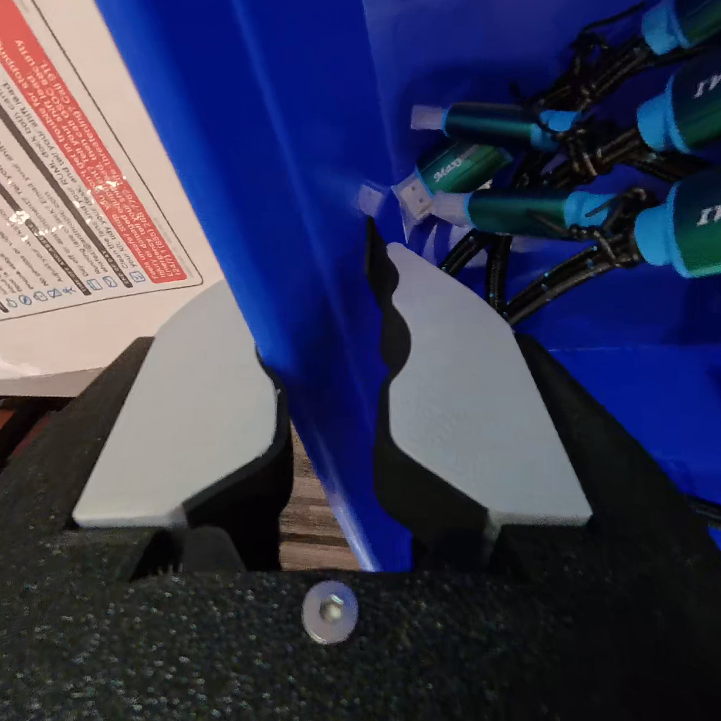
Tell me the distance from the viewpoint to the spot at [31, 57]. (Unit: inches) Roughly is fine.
6

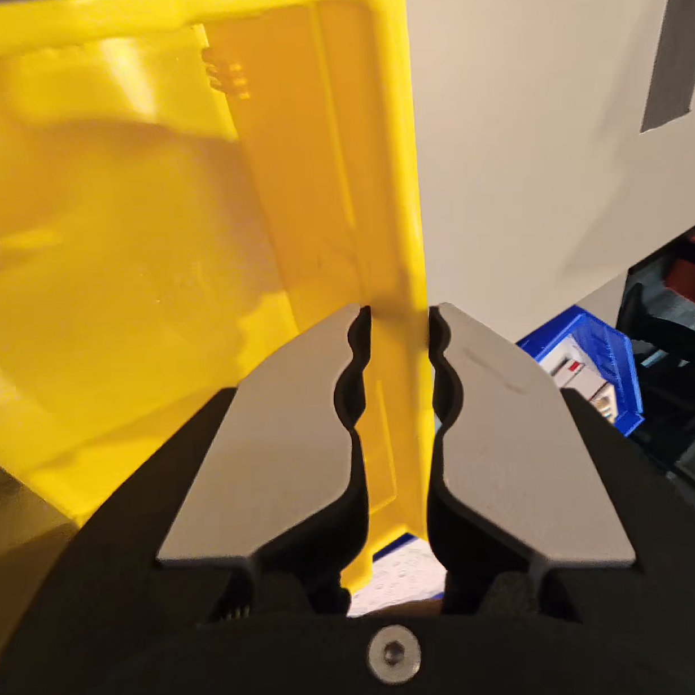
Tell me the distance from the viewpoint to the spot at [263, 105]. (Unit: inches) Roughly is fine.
6

